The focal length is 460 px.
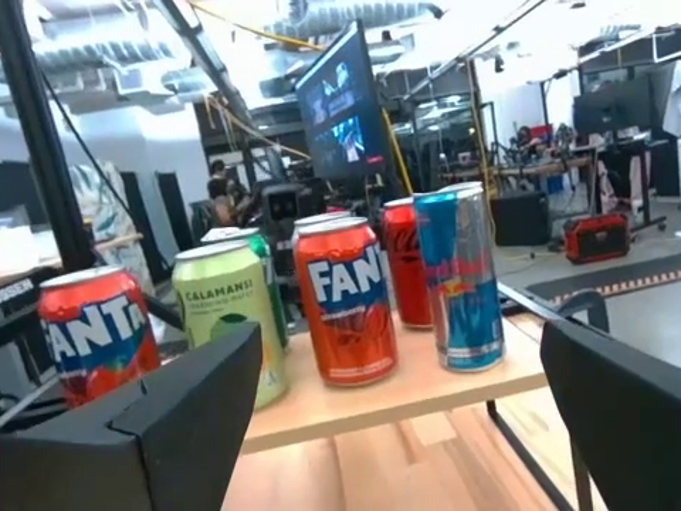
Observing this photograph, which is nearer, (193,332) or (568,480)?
(193,332)

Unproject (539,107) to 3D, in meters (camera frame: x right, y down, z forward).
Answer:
(2.177, -1.616, 4.878)

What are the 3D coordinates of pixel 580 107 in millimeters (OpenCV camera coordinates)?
(2314, -1425, 4271)

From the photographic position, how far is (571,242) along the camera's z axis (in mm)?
3713

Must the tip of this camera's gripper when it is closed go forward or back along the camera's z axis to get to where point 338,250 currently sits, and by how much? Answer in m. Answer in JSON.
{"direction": "forward", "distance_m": 0.214}

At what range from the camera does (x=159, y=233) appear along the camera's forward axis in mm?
5239

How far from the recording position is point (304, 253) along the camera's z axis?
0.333m

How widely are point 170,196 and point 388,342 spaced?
5306 millimetres

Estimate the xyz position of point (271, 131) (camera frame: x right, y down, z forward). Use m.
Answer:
(-0.736, -1.343, 5.018)

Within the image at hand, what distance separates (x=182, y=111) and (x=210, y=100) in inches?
15.04

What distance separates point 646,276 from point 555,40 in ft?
9.501

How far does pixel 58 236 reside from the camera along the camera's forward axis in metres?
0.710

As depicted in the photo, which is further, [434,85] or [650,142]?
[434,85]

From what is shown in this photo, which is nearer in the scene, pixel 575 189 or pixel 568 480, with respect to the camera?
pixel 568 480

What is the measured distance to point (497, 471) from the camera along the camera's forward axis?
42.6cm

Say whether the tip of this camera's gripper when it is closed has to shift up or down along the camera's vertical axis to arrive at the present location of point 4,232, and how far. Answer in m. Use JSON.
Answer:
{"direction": "up", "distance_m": 0.130}

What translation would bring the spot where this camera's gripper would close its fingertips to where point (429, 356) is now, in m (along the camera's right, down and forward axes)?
(0.056, 0.063, 0.258)

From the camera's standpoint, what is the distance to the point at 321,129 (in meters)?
1.475

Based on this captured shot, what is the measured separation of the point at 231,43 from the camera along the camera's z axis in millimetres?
4842

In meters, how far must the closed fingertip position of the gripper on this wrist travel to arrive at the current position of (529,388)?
0.244

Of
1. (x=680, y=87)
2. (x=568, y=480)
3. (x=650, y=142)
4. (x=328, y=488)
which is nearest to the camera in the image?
(x=568, y=480)

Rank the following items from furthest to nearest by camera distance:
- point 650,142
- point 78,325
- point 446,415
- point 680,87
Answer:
1. point 680,87
2. point 650,142
3. point 446,415
4. point 78,325

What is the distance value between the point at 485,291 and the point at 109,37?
4.988 meters

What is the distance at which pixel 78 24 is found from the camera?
169.29 inches

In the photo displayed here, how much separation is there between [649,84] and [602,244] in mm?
1658

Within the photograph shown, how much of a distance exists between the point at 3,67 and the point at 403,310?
2.169 feet

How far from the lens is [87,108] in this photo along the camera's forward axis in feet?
16.149
